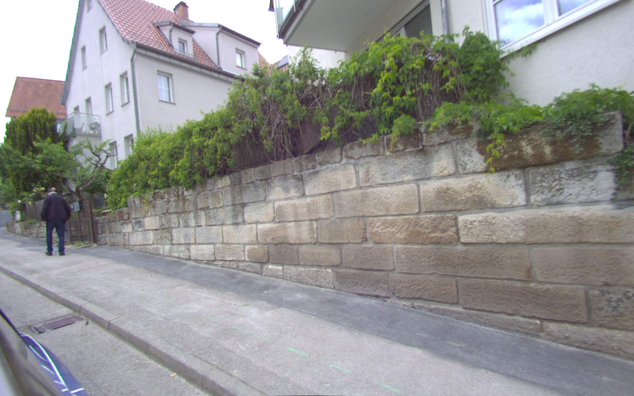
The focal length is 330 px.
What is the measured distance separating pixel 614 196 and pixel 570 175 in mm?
305

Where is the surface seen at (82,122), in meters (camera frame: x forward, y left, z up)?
(16.09, 11.20, 3.52)

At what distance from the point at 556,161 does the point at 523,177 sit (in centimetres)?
26

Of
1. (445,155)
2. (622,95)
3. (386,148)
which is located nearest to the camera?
(622,95)

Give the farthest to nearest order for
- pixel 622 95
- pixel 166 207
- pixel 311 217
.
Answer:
1. pixel 166 207
2. pixel 311 217
3. pixel 622 95

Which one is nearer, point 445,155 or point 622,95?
point 622,95

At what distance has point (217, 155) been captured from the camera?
5.88 meters

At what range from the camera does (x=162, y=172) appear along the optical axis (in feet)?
24.7

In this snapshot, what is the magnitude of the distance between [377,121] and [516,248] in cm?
213

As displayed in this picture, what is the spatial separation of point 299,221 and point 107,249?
6.79 m

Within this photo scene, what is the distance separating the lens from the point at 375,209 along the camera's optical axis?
12.6 feet

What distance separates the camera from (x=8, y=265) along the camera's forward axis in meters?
7.55

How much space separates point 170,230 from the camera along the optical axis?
23.1 feet

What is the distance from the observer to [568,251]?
2620 millimetres

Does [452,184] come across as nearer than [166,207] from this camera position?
Yes

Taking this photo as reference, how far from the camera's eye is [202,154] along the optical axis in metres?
6.65

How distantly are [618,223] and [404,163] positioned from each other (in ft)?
5.87

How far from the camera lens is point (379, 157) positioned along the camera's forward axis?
3.75 m

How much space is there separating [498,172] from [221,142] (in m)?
4.12

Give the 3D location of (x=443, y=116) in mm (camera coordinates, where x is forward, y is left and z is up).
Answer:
(3599, -1441, 858)

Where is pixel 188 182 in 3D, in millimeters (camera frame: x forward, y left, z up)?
(6481, 2434, 279)

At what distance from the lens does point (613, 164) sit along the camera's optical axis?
95.8 inches
